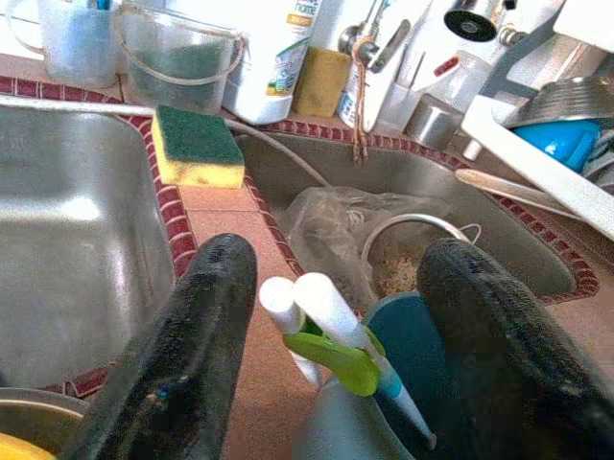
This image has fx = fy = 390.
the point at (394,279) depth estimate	579 millimeters
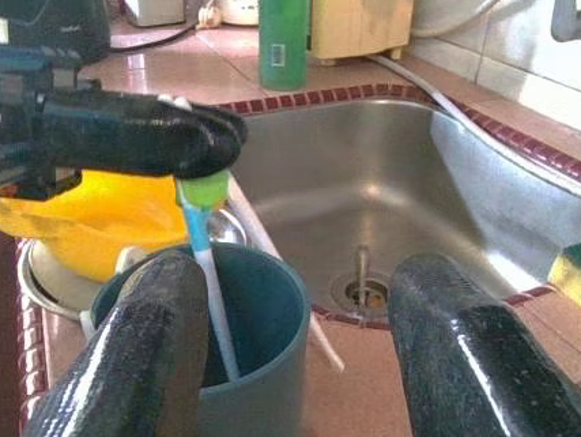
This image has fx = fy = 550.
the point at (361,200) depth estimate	759 millimeters
